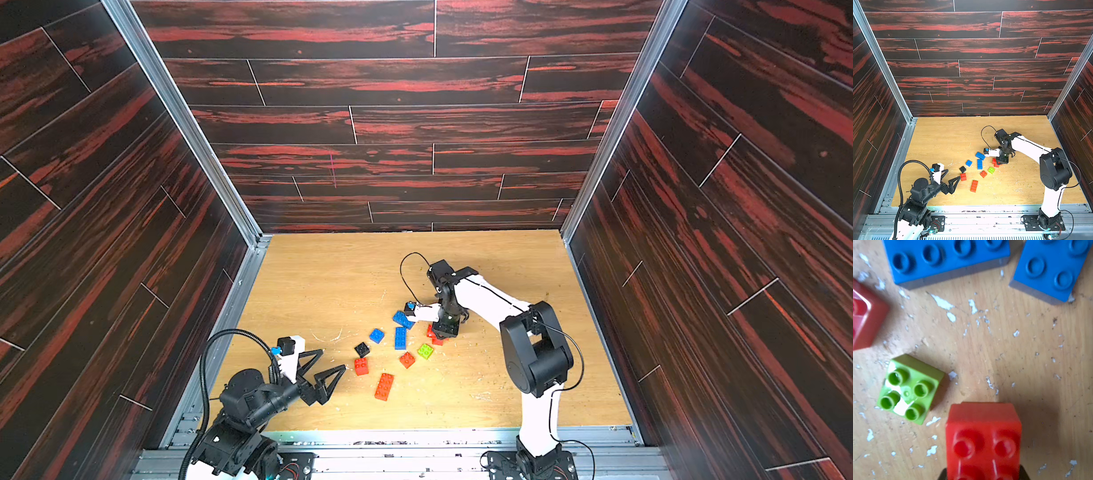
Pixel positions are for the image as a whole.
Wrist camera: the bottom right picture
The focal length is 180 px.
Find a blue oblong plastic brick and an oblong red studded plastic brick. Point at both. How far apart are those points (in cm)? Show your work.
Blue oblong plastic brick: at (943, 246), depth ≈ 9.1 cm
Oblong red studded plastic brick: at (983, 438), depth ≈ 7.2 cm
Gap in the image plane ≈ 8.6 cm
Depth gap = 9.1 - 7.2 = 1.9 cm
Total distance = sqrt(gap in the image plane^2 + depth gap^2) = sqrt(8.6^2 + 1.9^2) = 8.8 cm
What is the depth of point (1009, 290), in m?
0.113
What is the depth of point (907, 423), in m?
0.138
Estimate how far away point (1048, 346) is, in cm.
12.1
